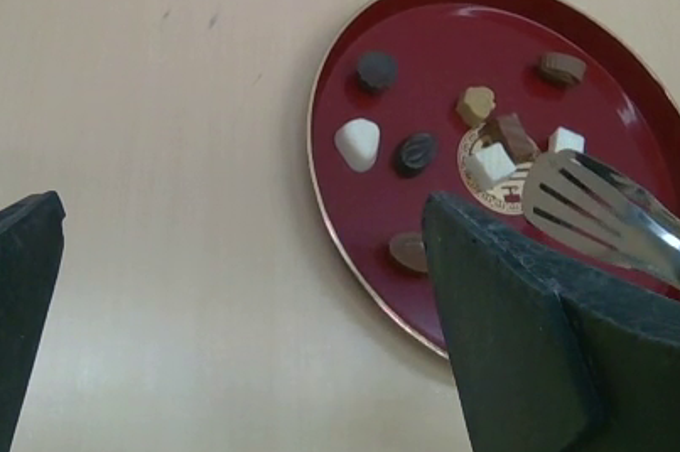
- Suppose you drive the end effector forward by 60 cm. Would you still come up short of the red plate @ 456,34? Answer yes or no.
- no
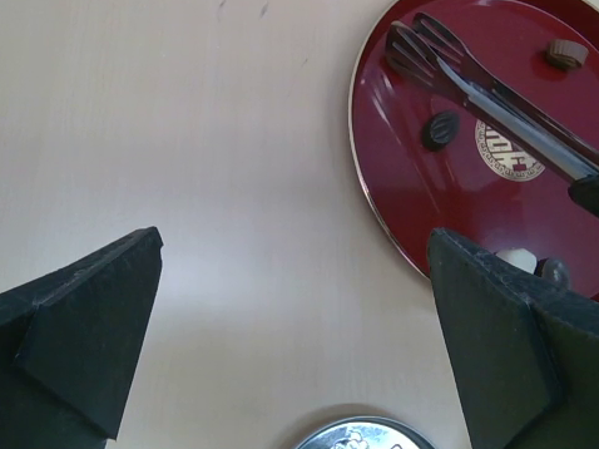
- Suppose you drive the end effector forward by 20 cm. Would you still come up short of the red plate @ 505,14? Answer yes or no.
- yes
